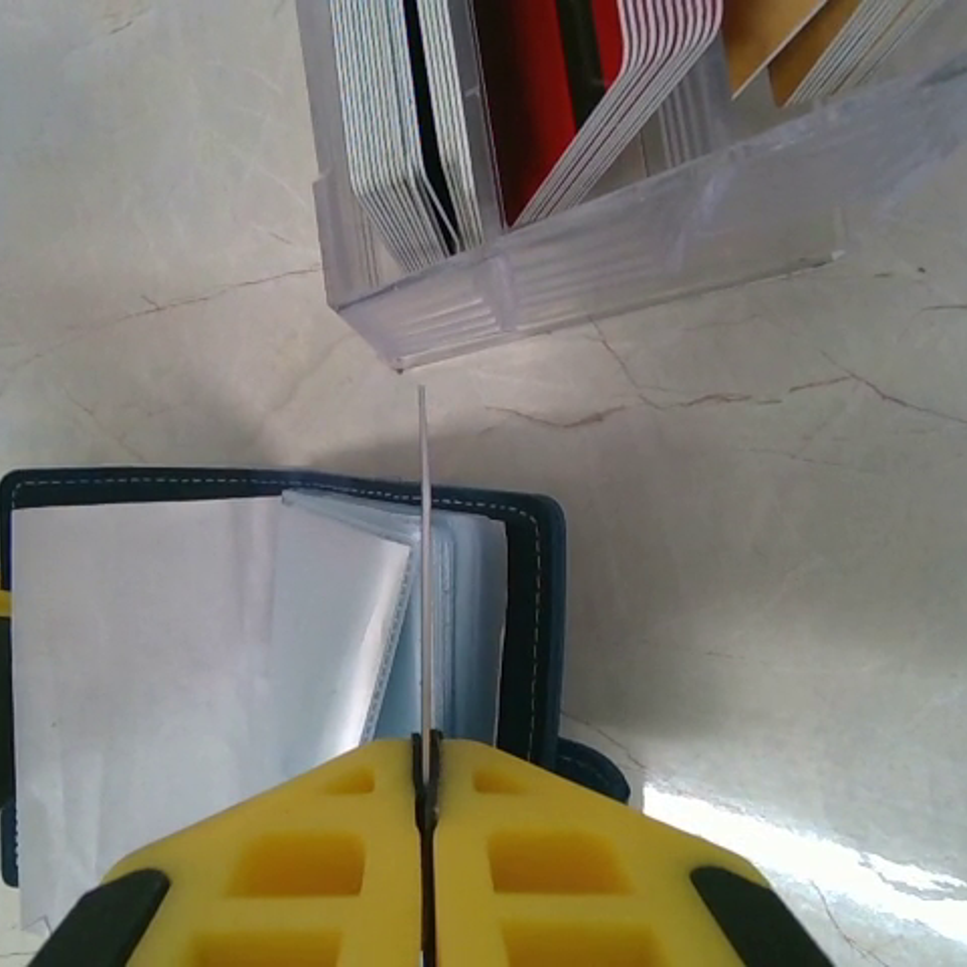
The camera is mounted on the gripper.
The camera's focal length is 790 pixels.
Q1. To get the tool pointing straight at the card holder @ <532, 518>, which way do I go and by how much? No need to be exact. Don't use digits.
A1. two centimetres to the right and one centimetre up

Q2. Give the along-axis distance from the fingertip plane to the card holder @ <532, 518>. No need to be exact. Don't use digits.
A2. five centimetres

